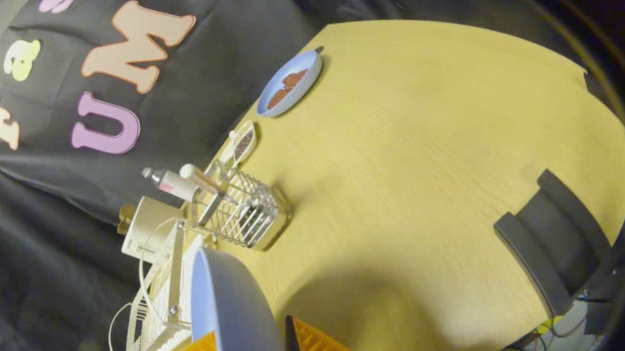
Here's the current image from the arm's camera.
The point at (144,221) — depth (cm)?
58.9 centimetres
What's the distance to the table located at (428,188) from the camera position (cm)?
20.1 centimetres
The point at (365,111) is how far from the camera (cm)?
32.7 centimetres
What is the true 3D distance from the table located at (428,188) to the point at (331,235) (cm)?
10.8 centimetres
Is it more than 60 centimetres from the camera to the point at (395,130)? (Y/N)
N
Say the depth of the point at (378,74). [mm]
350 millimetres
